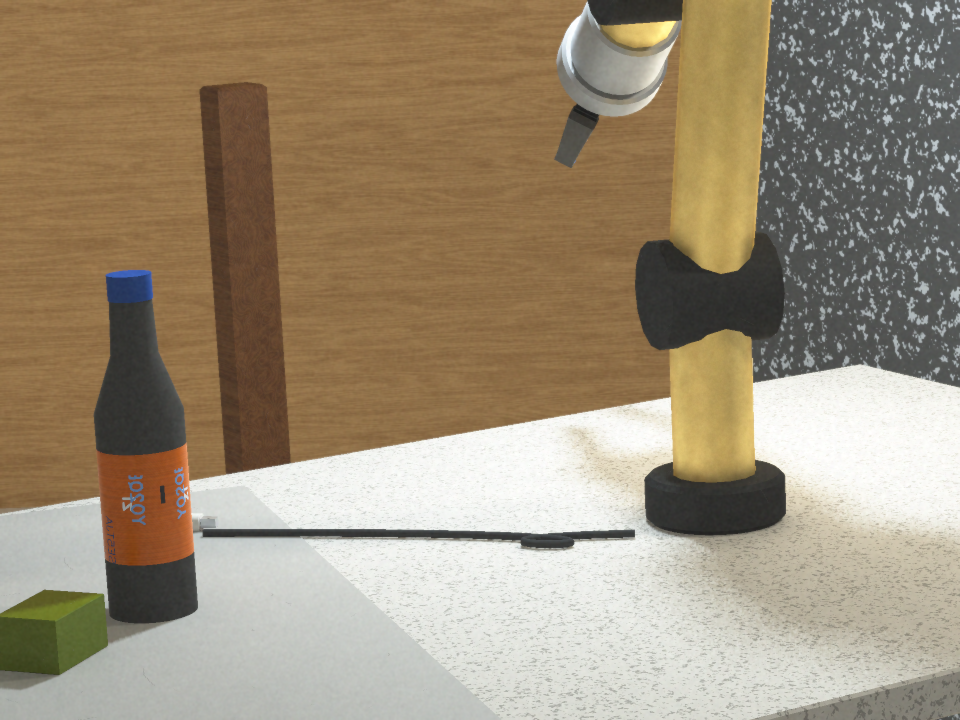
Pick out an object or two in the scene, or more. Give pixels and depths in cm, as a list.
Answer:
- bottle [142,466]: 168.9 cm

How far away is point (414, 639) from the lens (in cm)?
165.0

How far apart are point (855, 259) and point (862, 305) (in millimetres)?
53

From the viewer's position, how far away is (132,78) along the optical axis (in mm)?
5279

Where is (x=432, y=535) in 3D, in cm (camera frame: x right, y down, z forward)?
(-3.5, 12.9, 188.6)

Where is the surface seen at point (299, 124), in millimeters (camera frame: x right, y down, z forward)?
(-371, -484, 5279)

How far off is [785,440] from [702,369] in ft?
1.01

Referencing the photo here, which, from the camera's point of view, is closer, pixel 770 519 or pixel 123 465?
pixel 123 465

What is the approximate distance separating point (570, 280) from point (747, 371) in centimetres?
344.6

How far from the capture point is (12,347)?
5405 mm

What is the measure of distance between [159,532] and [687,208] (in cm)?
44.1

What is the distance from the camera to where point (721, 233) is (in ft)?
5.99

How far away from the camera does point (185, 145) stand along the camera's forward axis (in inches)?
208.68

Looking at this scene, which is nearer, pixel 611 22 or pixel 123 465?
pixel 123 465

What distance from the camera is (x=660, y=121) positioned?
5237 mm

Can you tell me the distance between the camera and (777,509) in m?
1.88

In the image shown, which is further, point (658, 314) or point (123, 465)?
point (658, 314)

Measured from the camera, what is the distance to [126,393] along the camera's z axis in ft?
5.53
